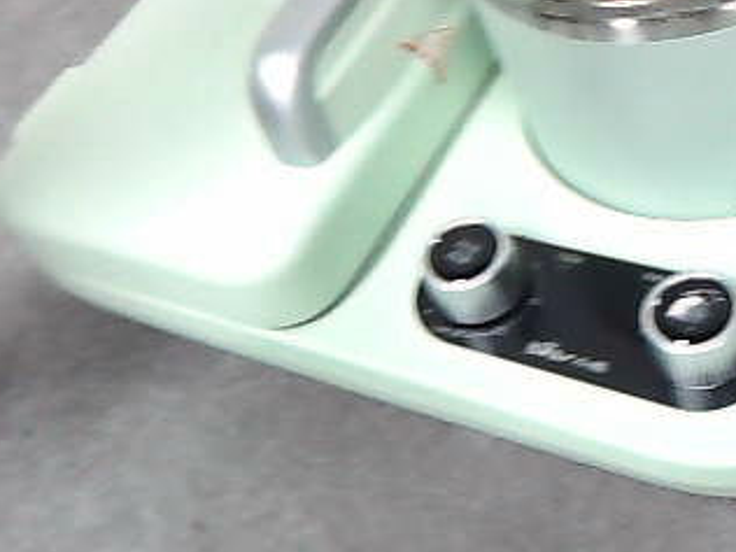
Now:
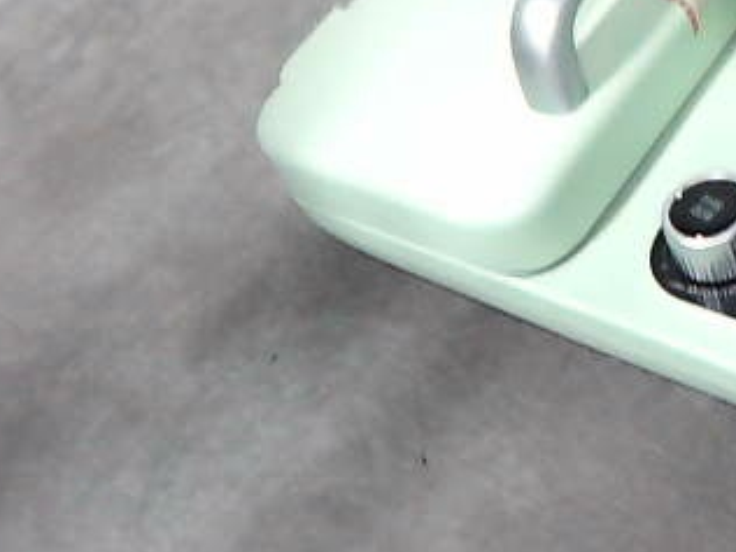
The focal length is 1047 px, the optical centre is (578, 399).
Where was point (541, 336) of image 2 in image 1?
[317, 389]
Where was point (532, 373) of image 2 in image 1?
[309, 427]
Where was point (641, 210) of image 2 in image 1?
[402, 258]
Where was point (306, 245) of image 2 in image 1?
[58, 312]
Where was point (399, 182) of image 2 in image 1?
[148, 242]
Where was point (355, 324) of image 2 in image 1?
[117, 391]
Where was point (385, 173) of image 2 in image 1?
[133, 234]
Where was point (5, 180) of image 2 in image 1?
out of view
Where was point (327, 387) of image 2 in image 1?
[90, 460]
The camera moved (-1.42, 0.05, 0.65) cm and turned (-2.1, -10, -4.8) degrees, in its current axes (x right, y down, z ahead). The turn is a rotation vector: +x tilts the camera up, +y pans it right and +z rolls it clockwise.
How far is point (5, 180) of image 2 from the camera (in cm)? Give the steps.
Same point in image 1: out of view, so can't triangulate
Depth by eye ≈ 66.5 cm
